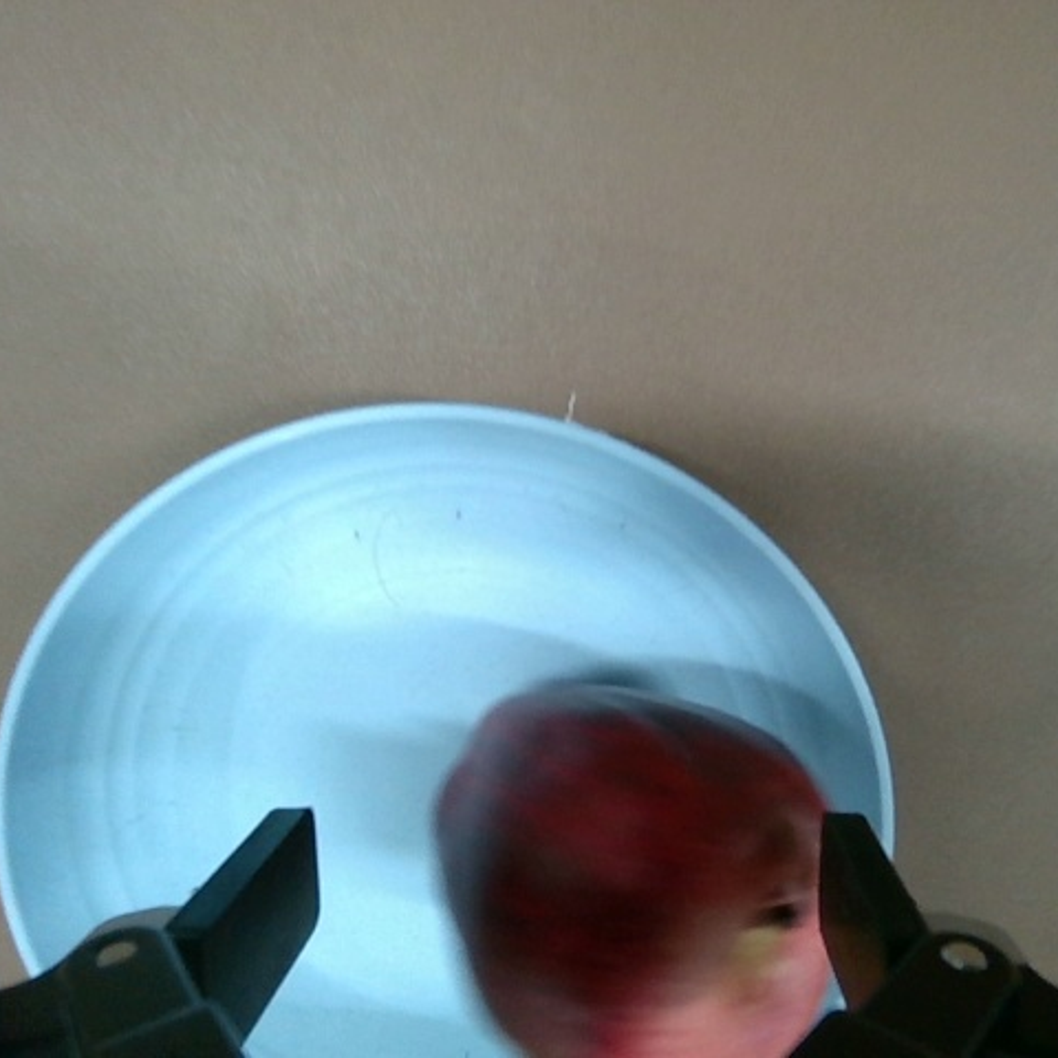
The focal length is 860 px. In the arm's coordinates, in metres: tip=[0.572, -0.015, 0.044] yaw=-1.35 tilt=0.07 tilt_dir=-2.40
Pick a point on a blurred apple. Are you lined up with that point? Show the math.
Blurred apple: pixel (635, 871)
Where the gripper would land: (568, 861)
Gap right in the image ≈ 0.012 m
Gap up in the image ≈ 0.008 m
Image right, in the arm's axes = (cos(yaw), sin(yaw)) = (cos(-1.35), sin(-1.35)) = (0.219, -0.976)
Image up, in the arm's axes = (-sin(yaw), cos(yaw)) = (0.976, 0.219)
Move = gap right × image right + gap up × image up = 0.012 × (0.219, -0.976) + 0.008 × (0.976, 0.219) = (0.010, -0.010) m
New position = tip + move = (0.572, -0.015) + (0.010, -0.010) = (0.582, -0.025) m
Length of the move = √(0.010² + (-0.010)²) = 0.014 m
Lined up (within 0.02 m)? 0.014 < 0.02, so yes
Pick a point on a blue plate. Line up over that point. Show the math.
Blue plate: pixel (239, 640)
Where the gripper would land: (568, 861)
Gap right in the image ≈ -0.074 m
Gap up in the image ≈ 0.036 m
Image right, in the arm's axes = (cos(yaw), sin(yaw)) = (cos(-1.35), sin(-1.35)) = (0.219, -0.976)
Image up, in the arm's axes = (-sin(yaw), cos(yaw)) = (0.976, 0.219)
Move = gap right × image right + gap up × image up = -0.074 × (0.219, -0.976) + 0.036 × (0.976, 0.219) = (0.019, 0.080) m
New position = tip + move = (0.572, -0.015) + (0.019, 0.080) = (0.591, 0.065) m
Length of the move = √(0.019² + 0.080²) = 0.082 m
Lined up already (within 0.02 m)? 0.082 ≥ 0.02, so no
